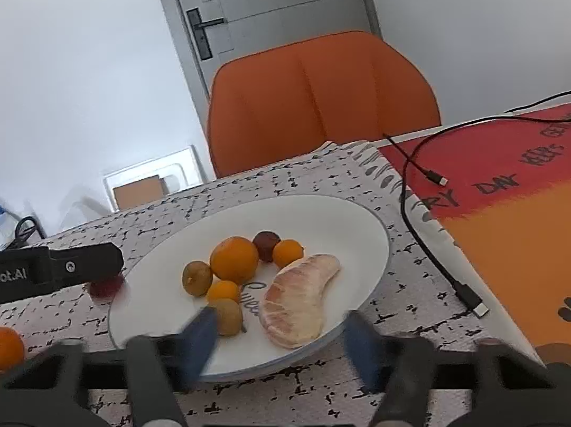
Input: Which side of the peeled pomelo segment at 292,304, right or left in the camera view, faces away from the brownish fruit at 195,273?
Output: right
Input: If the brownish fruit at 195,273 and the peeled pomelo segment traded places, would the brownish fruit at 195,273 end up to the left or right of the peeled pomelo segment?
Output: right
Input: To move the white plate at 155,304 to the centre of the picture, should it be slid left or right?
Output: right
